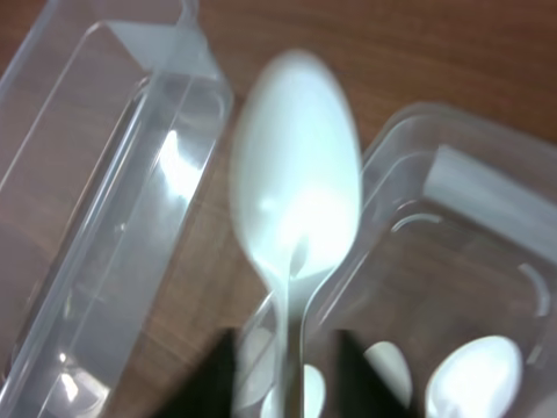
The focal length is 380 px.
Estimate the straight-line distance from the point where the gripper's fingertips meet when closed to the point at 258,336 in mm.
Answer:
175

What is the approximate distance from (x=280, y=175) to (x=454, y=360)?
17.3 cm

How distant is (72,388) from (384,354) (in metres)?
0.234

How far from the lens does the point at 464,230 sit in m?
0.242

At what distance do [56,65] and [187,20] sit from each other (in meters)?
0.123

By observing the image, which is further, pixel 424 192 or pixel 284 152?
pixel 424 192

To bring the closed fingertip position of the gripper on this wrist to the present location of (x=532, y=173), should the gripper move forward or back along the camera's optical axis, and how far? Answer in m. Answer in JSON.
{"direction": "forward", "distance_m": 0.073}

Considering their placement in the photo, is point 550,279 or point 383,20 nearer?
point 550,279

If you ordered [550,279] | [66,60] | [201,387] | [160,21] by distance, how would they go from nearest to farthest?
[201,387], [550,279], [160,21], [66,60]

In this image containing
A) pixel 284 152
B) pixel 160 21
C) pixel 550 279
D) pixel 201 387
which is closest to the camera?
pixel 201 387

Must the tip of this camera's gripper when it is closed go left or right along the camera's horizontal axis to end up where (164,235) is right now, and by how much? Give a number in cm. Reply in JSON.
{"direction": "left", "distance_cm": 9.4}

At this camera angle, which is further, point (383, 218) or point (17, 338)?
point (17, 338)

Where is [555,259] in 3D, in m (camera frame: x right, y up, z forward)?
(0.159, -0.029, 0.210)

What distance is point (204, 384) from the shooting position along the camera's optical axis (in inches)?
2.53

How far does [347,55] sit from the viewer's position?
0.311 metres

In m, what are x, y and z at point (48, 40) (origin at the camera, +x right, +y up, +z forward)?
(-0.173, 0.127, 0.283)

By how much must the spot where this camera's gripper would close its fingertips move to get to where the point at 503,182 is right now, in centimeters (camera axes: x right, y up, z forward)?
(11.0, 4.8, 8.8)

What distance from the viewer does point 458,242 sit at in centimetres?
24.2

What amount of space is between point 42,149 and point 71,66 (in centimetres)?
10.7

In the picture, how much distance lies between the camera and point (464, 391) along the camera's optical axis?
20.4cm

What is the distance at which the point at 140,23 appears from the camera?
0.287 m

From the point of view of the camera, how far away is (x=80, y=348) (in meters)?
0.296

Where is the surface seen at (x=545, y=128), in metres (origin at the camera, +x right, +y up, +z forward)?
(0.182, 0.055, 0.250)

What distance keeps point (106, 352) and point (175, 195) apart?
0.132m

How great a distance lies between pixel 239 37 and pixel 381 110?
0.511 feet

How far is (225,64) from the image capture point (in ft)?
1.131

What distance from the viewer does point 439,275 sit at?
0.786 ft
